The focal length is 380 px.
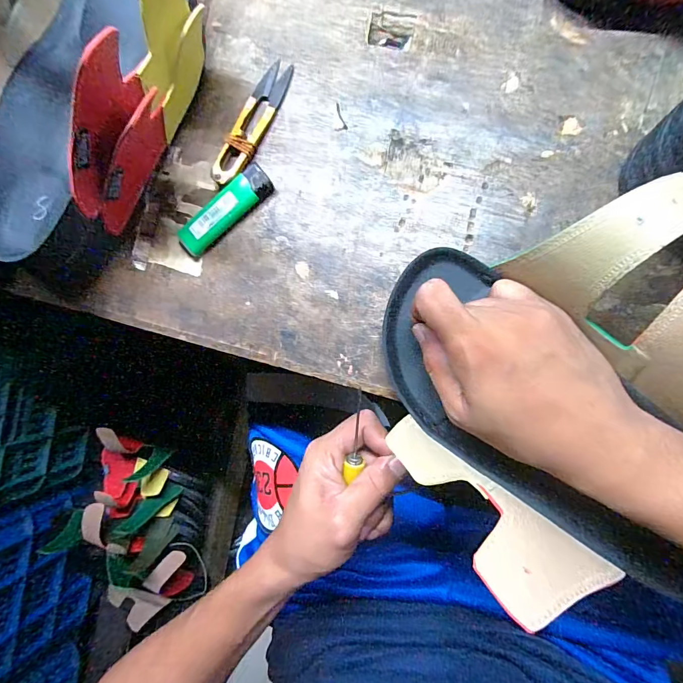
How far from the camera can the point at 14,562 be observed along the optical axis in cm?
66.3

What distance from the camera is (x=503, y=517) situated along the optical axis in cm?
21.3

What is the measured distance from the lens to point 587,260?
0.632 ft

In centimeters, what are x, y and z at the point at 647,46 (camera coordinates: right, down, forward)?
(20.1, -19.2, 25.5)

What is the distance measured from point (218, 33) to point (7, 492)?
75.5 cm

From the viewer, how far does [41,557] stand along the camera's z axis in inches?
27.90

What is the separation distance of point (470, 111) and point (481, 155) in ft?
0.106

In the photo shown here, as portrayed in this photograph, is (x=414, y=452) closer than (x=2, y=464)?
Yes

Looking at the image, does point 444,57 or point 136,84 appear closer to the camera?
point 136,84

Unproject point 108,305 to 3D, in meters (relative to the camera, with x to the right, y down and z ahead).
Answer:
(-0.186, -0.028, 0.307)

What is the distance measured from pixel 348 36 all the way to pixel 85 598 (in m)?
1.120

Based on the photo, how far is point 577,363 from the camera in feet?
0.662

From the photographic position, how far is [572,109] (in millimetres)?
261

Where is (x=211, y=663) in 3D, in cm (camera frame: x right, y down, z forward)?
(-9.6, 23.8, 26.9)

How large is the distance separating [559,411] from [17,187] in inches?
15.00

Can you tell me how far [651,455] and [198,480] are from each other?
30.51 inches

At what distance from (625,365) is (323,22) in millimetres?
315

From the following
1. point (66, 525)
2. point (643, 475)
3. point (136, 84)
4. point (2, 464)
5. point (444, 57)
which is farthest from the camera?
point (66, 525)

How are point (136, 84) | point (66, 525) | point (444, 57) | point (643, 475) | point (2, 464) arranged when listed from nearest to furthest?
point (643, 475)
point (136, 84)
point (444, 57)
point (2, 464)
point (66, 525)

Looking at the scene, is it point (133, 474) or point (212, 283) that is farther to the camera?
point (133, 474)

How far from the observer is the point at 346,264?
282mm

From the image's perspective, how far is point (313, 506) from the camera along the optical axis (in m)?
0.245

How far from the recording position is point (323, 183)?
28.8 centimetres
